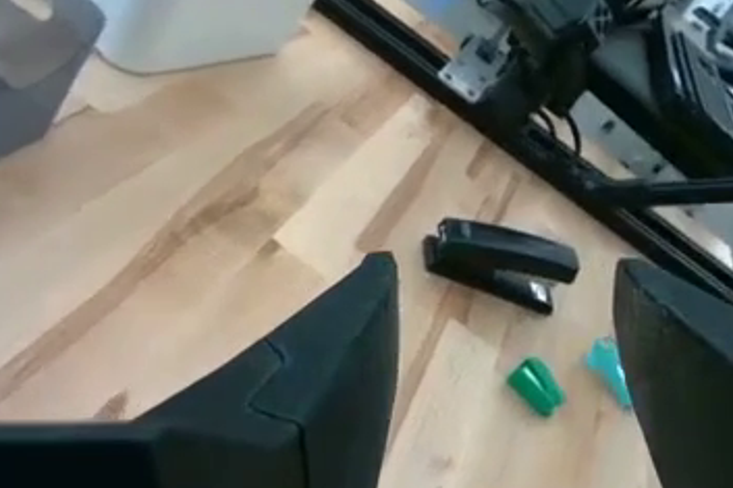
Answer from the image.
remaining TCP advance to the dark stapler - 15.7 in.
